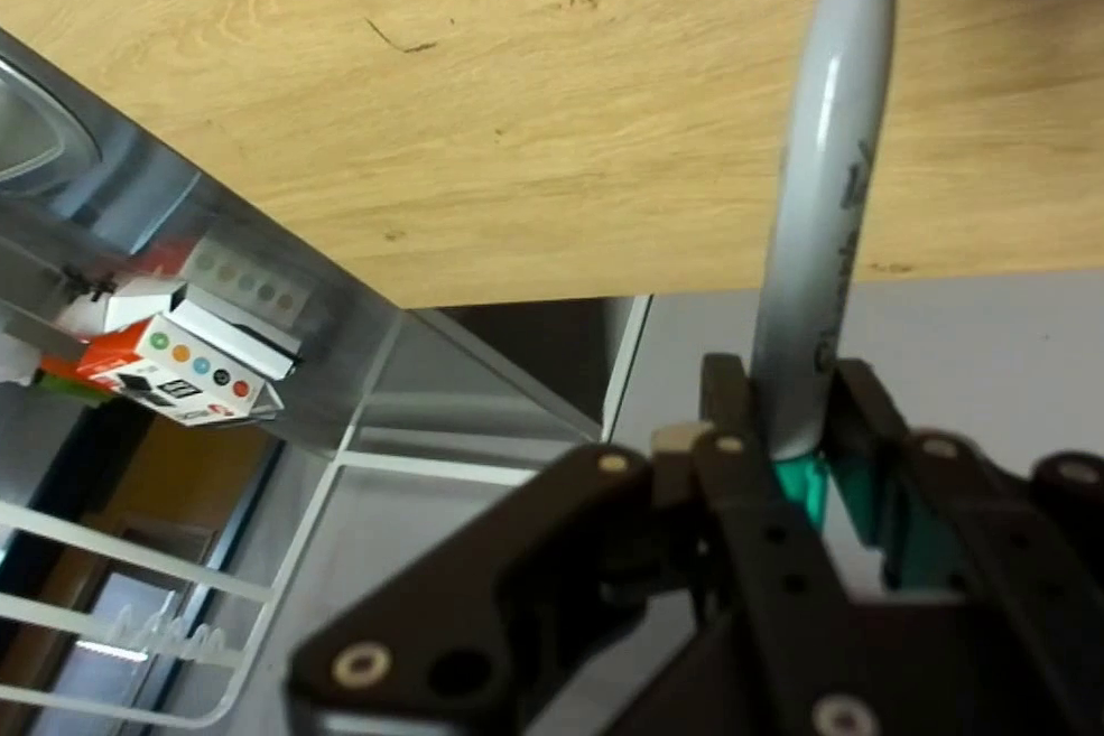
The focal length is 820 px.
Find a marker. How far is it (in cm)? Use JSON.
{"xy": [827, 198], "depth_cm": 13.2}
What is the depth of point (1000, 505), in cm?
10.5
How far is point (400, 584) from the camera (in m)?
0.095
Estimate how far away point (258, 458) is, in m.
1.718
